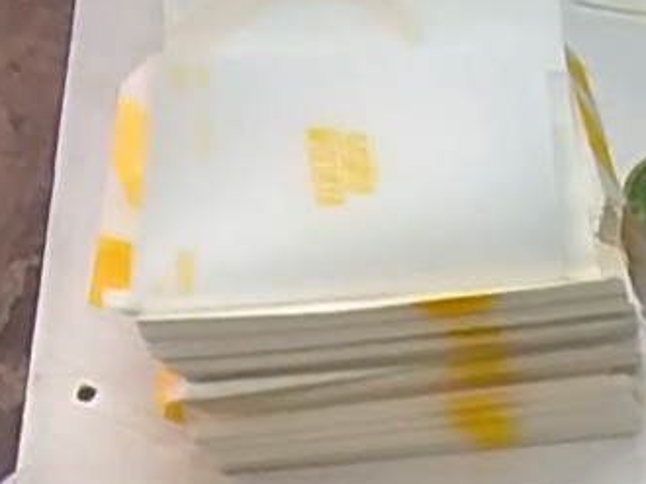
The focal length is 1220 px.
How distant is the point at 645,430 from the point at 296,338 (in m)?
0.160

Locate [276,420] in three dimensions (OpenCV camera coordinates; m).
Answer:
(-0.018, 0.070, 0.483)

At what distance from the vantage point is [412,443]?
49.5cm

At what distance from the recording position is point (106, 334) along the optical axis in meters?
0.560

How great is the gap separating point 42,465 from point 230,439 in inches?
3.33

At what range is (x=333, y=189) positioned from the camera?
458 millimetres

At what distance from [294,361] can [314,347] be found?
1.1 cm

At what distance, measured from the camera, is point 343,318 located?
43.4cm

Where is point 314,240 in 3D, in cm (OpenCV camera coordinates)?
(-0.3, -0.1, 45.6)

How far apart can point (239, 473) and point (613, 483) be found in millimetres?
152

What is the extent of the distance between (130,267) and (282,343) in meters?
0.069

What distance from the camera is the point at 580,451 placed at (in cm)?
49.5

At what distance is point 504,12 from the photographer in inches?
20.21

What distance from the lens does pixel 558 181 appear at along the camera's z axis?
479 millimetres

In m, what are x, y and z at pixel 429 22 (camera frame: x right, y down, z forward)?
(0.046, -0.095, 0.525)

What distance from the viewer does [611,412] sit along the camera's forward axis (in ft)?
1.609

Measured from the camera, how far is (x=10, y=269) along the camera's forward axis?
1.734 meters

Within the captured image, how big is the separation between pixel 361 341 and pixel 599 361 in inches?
3.90
